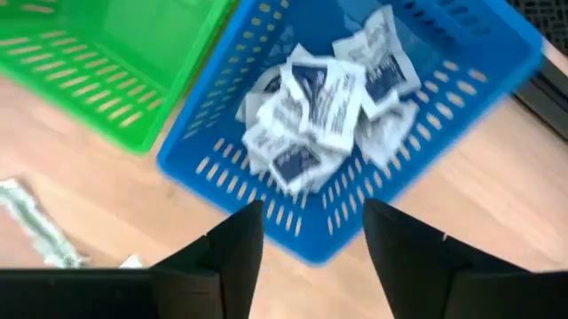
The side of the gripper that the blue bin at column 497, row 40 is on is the right.
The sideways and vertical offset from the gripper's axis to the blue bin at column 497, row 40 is 0.08 m right and 0.06 m up.
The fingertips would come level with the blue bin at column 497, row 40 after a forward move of 0.04 m.
